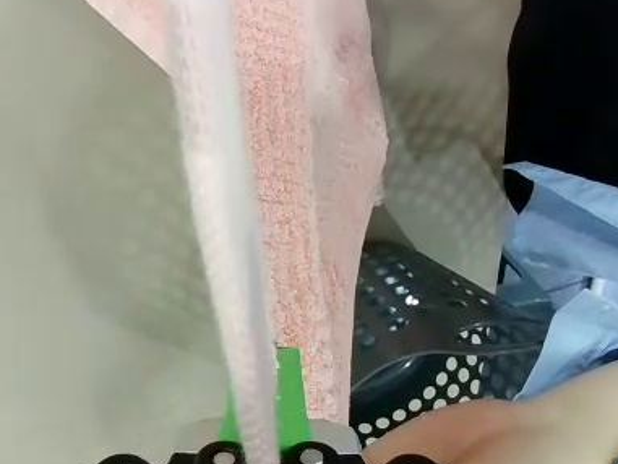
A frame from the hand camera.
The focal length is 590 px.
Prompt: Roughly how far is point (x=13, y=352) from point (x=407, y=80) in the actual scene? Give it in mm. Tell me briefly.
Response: Straight line: 435 millimeters.

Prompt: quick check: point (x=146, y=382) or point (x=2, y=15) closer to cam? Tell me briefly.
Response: Point (x=2, y=15) is in front.

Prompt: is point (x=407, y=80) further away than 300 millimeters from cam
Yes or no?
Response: yes

